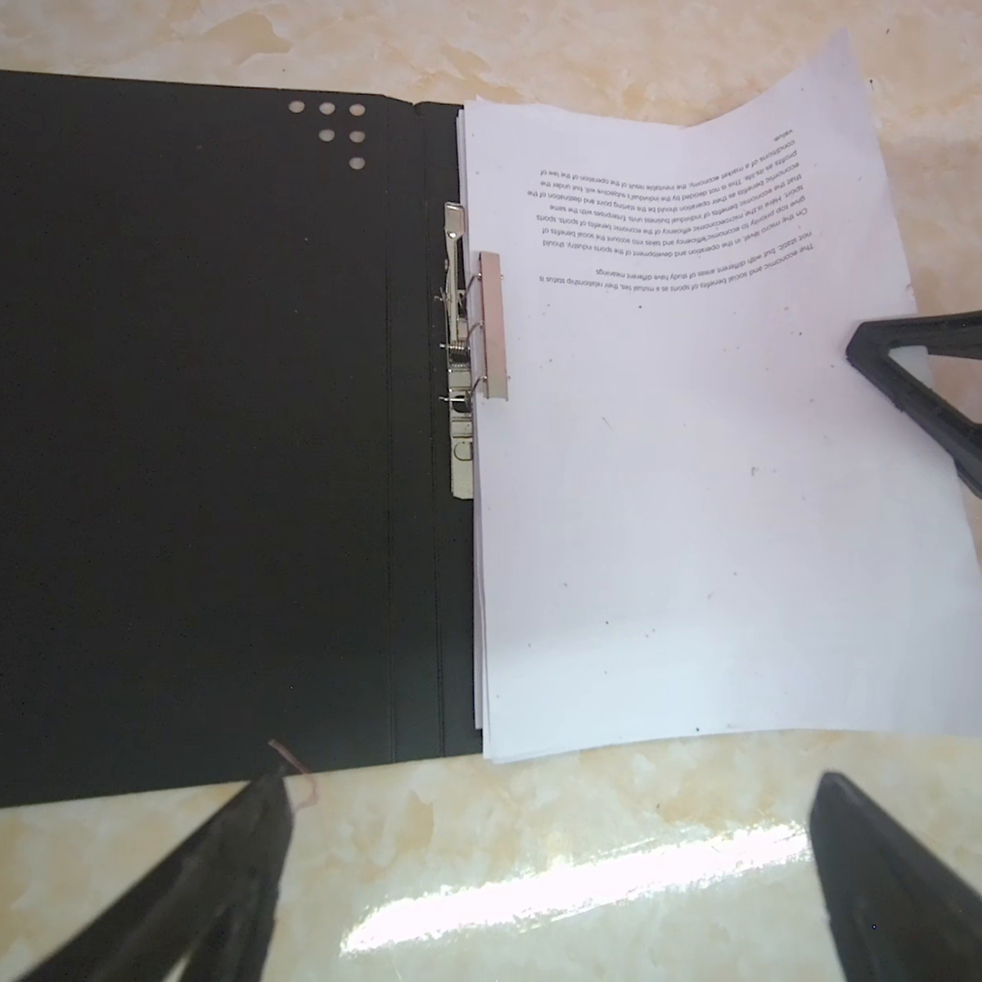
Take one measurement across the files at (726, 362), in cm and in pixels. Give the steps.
Real size ≈ 32.0 cm
Edges: (715, 118), (745, 731)
Size in pixels = √((745 - 715)² + (731 - 118)²) = 614 px
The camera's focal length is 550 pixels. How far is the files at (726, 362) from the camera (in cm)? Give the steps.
Distance = focal length × real size / size in pixels = 550 × 32.0 / 614 = 28.7 cm
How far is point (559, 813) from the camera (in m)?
0.234
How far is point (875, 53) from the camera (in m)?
0.368
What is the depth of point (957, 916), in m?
0.063
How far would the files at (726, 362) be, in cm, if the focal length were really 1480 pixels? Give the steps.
Distance = focal length × real size / size in pixels = 1480 × 32.0 / 614 = 77.1 cm
